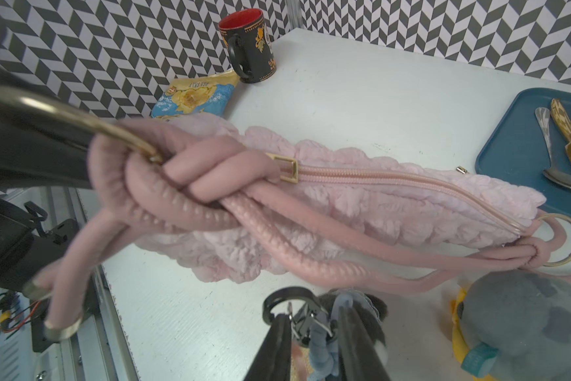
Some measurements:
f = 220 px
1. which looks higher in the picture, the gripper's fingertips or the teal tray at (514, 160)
The teal tray at (514, 160)
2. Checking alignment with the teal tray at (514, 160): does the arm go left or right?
Right
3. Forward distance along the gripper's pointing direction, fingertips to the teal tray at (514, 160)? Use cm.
22.1 centimeters
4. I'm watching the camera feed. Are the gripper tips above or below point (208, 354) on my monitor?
Above
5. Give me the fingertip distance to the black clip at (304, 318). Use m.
0.003 meters
